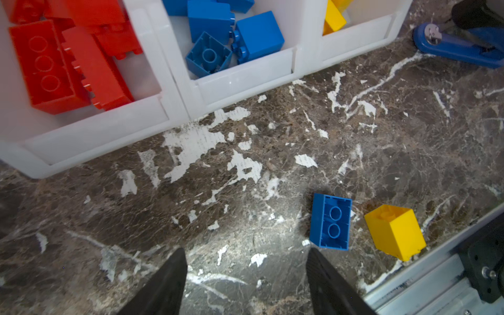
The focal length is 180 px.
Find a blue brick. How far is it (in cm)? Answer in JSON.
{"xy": [331, 209], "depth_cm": 17.8}
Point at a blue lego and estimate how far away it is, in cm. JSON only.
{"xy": [258, 38], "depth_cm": 16.5}
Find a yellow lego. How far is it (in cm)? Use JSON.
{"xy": [392, 223], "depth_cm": 17.8}
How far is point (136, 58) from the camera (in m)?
0.18
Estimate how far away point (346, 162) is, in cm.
21.0
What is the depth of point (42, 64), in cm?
14.4
